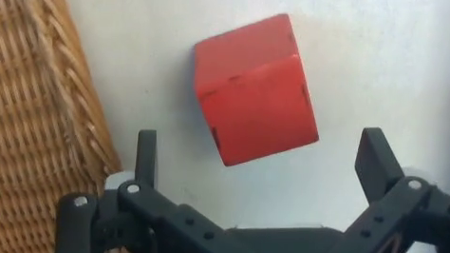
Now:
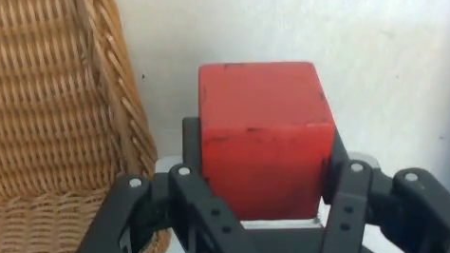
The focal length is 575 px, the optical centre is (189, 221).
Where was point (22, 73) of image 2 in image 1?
[1, 156]
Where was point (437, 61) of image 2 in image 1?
[447, 116]
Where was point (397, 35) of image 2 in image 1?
[402, 93]
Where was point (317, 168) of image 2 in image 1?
out of view
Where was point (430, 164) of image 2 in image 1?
hidden
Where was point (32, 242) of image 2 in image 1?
out of view
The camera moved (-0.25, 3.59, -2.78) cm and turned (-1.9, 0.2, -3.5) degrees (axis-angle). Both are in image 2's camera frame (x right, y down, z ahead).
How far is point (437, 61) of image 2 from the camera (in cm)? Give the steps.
In image 1: (447, 116)
Lens distortion: small
Without the rotation = (447, 116) rotated by (1.9, -0.2, 3.5) degrees = (453, 112)
Shift in y = 112 - 61 = 51 px
Pixels from centre = 112 - 221 = -109 px
Depth = (focal length · move down - pixels from centre · move ahead) / shift = (575 · 3.59 - (-109) · (-2.78)) / 51 = (2064.25 - 303.02) / 51 = 1761.23 / 51 = 34.5 cm
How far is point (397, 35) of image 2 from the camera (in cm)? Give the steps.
In image 1: (402, 93)
Lens distortion: small
Without the rotation = (402, 93) rotated by (1.9, -0.2, 3.5) degrees = (409, 86)
Shift in y = 86 - 35 = 51 px
Pixels from centre = 86 - 221 = -135 px
Depth = (focal length · move down - pixels from centre · move ahead) / shift = (575 · 3.59 - (-135) · (-2.78)) / 51 = (2064.25 - 375.3) / 51 = 1688.95 / 51 = 33.1 cm
